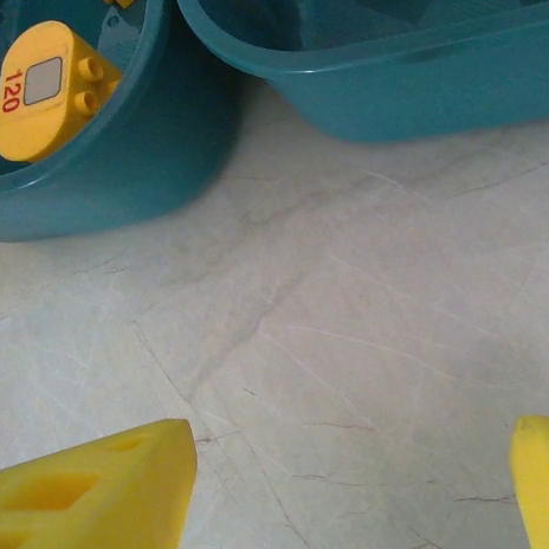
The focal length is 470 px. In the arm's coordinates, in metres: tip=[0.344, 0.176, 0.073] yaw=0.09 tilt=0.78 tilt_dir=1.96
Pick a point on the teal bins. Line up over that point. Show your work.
Teal bins: at (90, 182)
Spot straight below the gripper: (403, 425)
Offset right in the image ≈ -0.084 m
Offset up in the image ≈ 0.072 m
Image right, in the arm's axes = (cos(yaw), sin(yaw)) = (cos(0.09), sin(0.09)) = (0.996, 0.090)
Image up, in the arm's axes = (-sin(yaw), cos(yaw)) = (-0.090, 0.996)
Move = offset right · image right + offset up · image up = -0.084 · (0.996, 0.090) + 0.072 · (-0.090, 0.996) = (-0.090, 0.064) m
New position = tip + move = (0.344, 0.176) + (-0.090, 0.064) = (0.254, 0.240) m
Length of the move = √((-0.090)² + 0.064²) = 0.110 m
Lined up before the move (within 0.02 m)? 0.110 ≥ 0.02, so no
